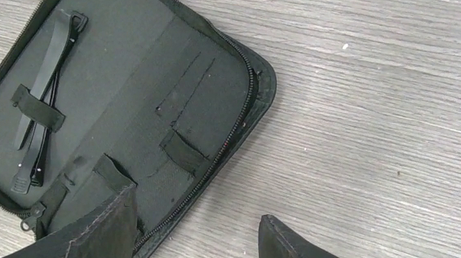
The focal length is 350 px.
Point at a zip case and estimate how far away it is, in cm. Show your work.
Pixel: (125, 100)
Edges: (31, 230), (187, 7)
Apparent size = sqrt((187 - 31)^2 + (230 - 7)^2) = 272 px
True size ≈ 21.3 cm
Distance from the camera = focal length * true size / apparent size = 350 * 21.3 / 272 = 27.4 cm
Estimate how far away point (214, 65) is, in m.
0.24
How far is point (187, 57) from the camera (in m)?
0.25
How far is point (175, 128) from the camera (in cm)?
24.6
